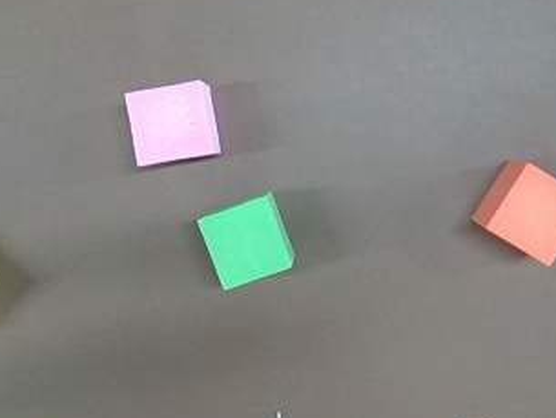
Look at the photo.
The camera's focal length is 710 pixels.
(1) What is the distance between the camera and the point at (361, 19)?
Solution: 23.7 in.
(2) what is distance of the point at (485, 207) to the camera
Solution: 23.2 in.
(3) What depth would a depth sensor at the camera report for the point at (272, 351)?
Solution: 25.1 in.
(4) Quick one: depth of the point at (438, 402)?
Solution: 24.8 in.
